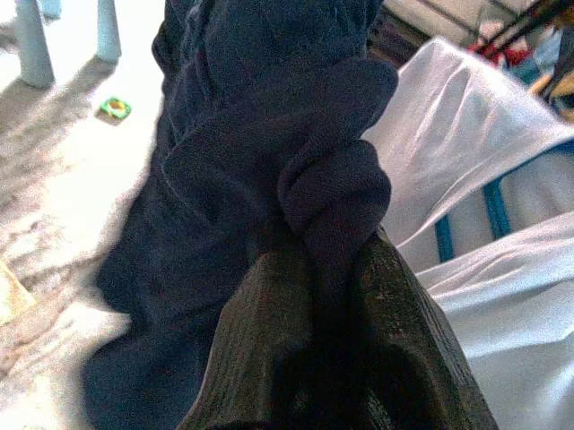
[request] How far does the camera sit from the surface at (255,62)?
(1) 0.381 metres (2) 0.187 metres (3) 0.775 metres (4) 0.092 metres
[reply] (4)
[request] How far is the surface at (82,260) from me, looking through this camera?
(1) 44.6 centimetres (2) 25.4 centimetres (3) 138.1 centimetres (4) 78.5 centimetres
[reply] (4)
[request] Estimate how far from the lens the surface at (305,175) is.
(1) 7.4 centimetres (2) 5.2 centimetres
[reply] (1)
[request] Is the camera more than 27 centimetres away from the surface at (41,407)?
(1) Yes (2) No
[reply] (1)
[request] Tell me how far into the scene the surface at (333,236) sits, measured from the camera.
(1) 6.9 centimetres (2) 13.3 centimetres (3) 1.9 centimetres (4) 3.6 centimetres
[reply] (1)
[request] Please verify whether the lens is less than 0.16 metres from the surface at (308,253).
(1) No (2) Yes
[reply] (2)
